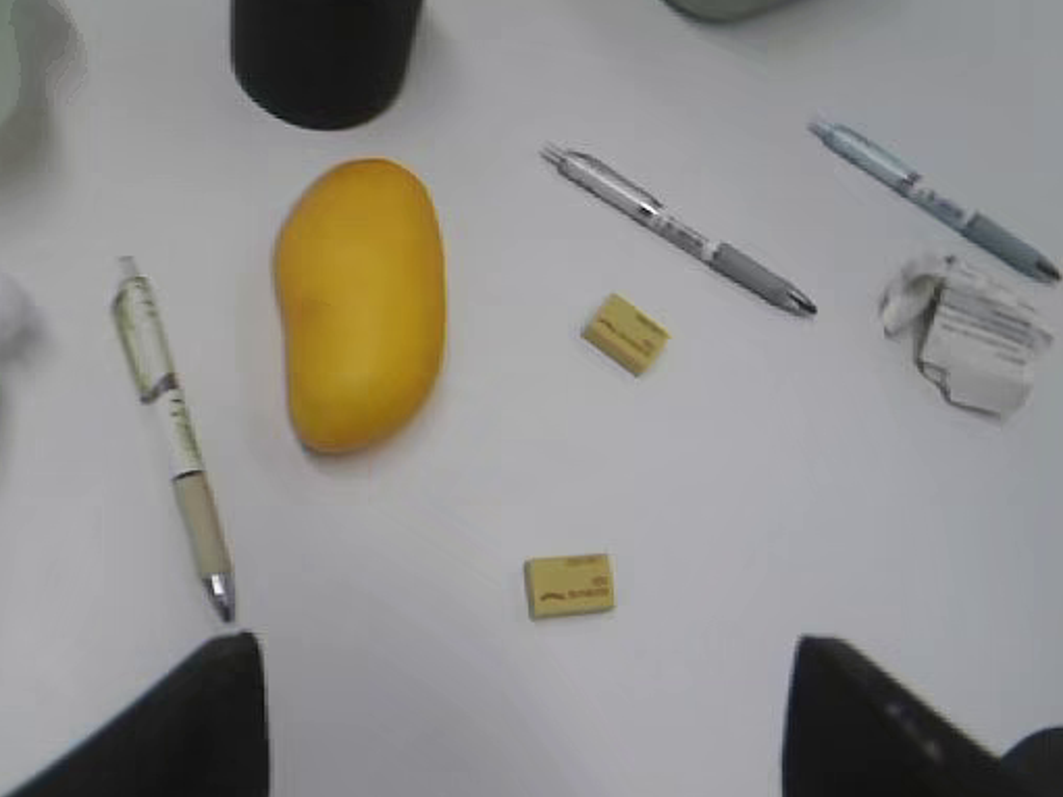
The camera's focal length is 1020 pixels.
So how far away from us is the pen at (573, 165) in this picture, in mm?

approx. 459 mm

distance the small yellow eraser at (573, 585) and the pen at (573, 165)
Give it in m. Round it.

approx. 0.19 m

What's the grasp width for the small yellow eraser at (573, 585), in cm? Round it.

approx. 2 cm

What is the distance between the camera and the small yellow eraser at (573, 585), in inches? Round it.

approx. 15 in

